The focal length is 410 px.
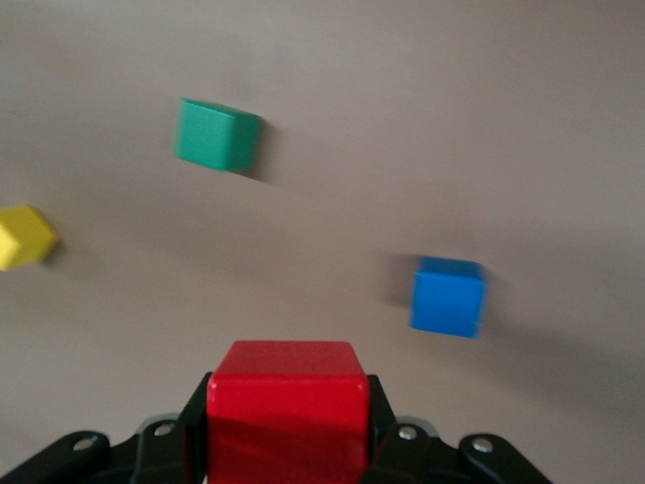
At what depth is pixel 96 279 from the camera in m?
0.469

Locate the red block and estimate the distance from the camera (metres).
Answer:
(288, 421), 0.128 metres

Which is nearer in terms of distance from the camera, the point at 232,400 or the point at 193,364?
the point at 232,400

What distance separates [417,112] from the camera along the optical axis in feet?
1.081

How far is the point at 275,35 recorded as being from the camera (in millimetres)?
347

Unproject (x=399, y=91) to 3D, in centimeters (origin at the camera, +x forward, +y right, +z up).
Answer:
(33.0, 6.2, 12.2)

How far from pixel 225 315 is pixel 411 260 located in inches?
8.01

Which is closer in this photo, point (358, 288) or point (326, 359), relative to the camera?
point (326, 359)

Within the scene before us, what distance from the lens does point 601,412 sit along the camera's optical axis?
0.342 meters

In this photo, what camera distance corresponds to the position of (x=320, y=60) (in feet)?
1.120

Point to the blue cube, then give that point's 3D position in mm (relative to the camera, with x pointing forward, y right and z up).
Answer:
(447, 297), at (311, 96, -42)

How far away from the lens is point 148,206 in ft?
1.392

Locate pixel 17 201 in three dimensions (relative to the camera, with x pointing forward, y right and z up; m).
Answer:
(0.476, -0.360, 0.048)

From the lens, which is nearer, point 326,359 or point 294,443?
point 294,443

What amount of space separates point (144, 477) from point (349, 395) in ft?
0.204

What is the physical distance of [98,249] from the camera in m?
0.458

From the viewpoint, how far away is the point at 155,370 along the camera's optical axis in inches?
18.79

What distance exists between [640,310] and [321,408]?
1.026 ft

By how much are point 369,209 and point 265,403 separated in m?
0.251
